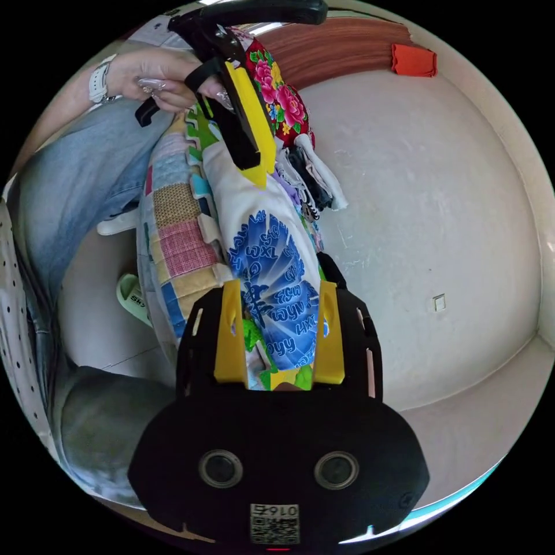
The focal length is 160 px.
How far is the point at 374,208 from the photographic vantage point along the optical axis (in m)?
0.943

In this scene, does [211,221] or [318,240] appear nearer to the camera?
[211,221]

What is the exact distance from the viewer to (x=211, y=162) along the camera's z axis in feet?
0.687

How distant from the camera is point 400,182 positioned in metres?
0.817

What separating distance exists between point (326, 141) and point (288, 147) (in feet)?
1.782

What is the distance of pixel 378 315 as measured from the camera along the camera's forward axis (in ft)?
3.531

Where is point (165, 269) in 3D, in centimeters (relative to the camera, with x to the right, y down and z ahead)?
(-15.6, -1.7, 19.2)

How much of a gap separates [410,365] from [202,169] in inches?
69.17

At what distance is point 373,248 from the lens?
1.003 m

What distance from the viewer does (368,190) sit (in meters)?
0.929

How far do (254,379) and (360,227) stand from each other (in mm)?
1139

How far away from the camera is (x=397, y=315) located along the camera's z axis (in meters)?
1.015

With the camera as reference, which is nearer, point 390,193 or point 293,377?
point 293,377

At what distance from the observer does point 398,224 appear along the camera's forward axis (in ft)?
2.939

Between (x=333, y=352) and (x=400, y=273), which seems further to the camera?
(x=400, y=273)

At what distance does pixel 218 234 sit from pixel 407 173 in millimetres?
1342

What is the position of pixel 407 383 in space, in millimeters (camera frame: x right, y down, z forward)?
(1208, 938, 1045)

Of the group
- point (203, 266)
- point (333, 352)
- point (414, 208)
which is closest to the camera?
point (333, 352)

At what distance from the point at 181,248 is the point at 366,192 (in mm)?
1204

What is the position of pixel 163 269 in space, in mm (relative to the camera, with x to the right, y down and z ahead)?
(-160, -18, 192)

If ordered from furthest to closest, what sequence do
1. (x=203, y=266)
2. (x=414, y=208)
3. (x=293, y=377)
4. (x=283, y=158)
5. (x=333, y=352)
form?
(x=414, y=208)
(x=283, y=158)
(x=293, y=377)
(x=203, y=266)
(x=333, y=352)

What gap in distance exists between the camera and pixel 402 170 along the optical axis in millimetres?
784

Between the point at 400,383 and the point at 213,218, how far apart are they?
1.822 meters
